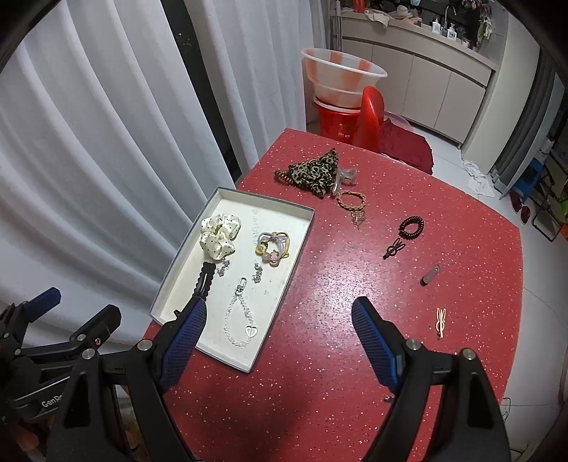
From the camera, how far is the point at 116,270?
427mm

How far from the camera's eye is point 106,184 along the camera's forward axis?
31.5 cm

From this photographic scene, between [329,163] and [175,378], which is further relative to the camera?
[329,163]

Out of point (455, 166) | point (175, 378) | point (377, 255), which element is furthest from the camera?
point (455, 166)

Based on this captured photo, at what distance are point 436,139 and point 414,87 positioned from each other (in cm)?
48.6

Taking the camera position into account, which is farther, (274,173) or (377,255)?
(274,173)

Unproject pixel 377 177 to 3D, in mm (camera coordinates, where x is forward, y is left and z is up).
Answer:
(450, -229, 148)

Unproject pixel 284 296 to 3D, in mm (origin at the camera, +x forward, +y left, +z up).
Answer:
(345, -11, -88)

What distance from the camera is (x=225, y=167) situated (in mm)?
646

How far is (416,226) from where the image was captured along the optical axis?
1.242ft

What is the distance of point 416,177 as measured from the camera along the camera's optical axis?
43.8cm

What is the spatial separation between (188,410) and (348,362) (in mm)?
288

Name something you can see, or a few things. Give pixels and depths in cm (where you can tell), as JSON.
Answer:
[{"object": "pink clip", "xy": [440, 321], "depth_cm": 28.6}, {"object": "red worktop", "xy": [320, 355], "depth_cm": 30.3}, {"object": "braided bracelet", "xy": [351, 200]}, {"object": "black bunny clip", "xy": [392, 248], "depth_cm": 36.6}, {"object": "leopard-print scrunchie", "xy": [314, 172], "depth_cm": 43.0}, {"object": "small dark tube", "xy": [430, 274], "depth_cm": 32.8}]

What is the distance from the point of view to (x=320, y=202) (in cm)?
43.1

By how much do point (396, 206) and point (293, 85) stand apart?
776 millimetres

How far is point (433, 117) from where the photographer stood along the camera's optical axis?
115.3 cm

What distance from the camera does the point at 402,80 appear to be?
1.047m

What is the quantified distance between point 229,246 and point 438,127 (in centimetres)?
182.6
